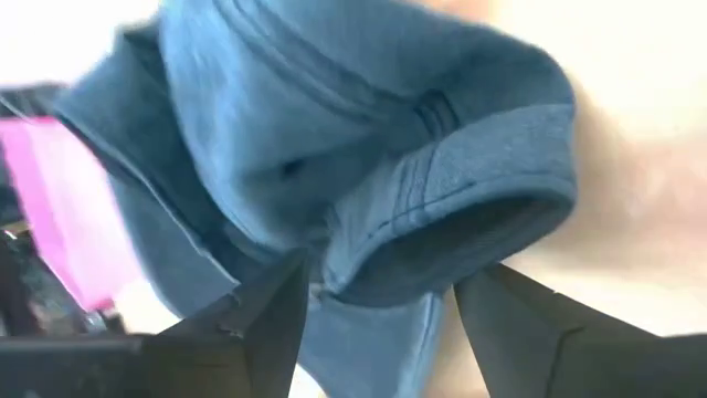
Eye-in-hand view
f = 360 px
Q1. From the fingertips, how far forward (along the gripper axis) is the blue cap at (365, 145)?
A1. Still 1.2 centimeters.

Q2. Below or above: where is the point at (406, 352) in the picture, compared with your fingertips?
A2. In the picture, the point at (406, 352) is below the fingertips.

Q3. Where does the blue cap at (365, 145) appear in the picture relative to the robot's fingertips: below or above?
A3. The blue cap at (365, 145) appears above the robot's fingertips in the picture.

